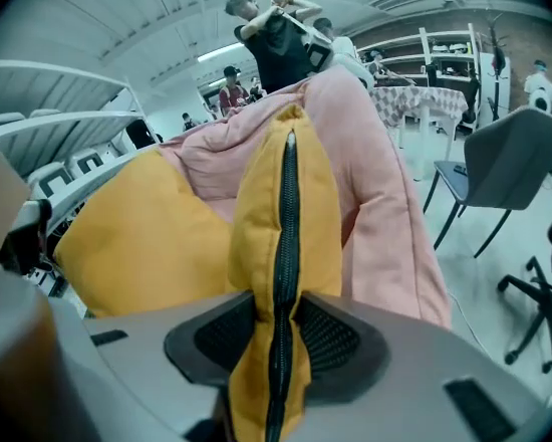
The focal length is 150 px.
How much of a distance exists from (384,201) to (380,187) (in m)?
0.021

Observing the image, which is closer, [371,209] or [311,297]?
[311,297]

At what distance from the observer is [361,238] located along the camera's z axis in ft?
0.696

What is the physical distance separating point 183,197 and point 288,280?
0.961 ft

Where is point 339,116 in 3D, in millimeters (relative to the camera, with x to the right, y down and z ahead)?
(116, -192, 231)

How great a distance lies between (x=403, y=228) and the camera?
0.549 feet

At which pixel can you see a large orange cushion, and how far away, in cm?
[143, 236], 22.8 cm

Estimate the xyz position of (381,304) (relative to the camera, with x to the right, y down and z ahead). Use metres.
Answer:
(0.136, 0.109, 0.156)

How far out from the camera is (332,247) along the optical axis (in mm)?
114

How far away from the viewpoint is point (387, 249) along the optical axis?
0.581 ft

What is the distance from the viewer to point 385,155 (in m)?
0.184

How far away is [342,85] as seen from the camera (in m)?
0.220

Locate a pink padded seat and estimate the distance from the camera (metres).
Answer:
(384, 208), 0.186 metres

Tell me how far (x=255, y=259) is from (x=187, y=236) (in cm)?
21.9

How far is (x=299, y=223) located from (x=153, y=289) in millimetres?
274

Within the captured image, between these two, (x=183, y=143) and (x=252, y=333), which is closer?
(x=252, y=333)

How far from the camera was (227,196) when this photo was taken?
0.413 metres

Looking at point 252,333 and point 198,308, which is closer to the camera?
point 198,308

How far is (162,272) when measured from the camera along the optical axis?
0.728 feet
